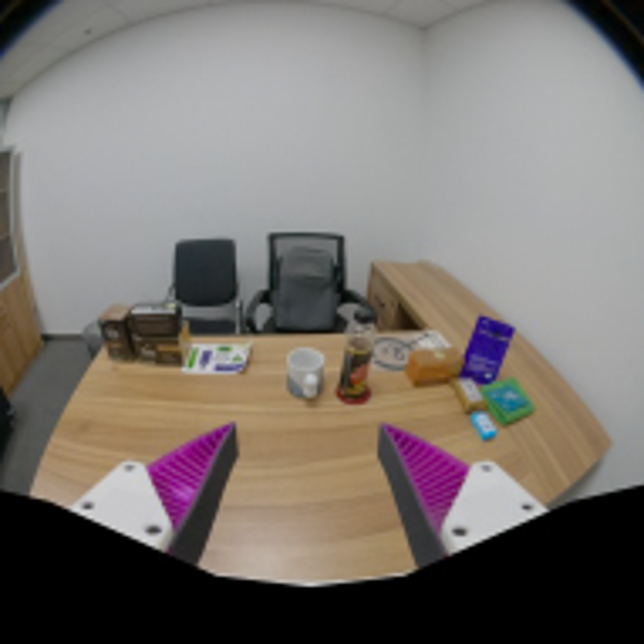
Is the dark bottle near 355,369 in excess of 31 centimetres from the lens? Answer in JSON. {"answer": true}
Is the point at 456,227 in excess of 320 centimetres from the lens? Answer in JSON. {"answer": false}
Is the worktop near 271,483 in excess of 30 centimetres from the lens? Answer in JSON. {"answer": true}
Is the yellowish packet near 433,359 in excess of 54 centimetres from the lens? Answer in JSON. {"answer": true}
Is the dark box near 139,335 in excess of 100 centimetres from the lens? Answer in JSON. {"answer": false}
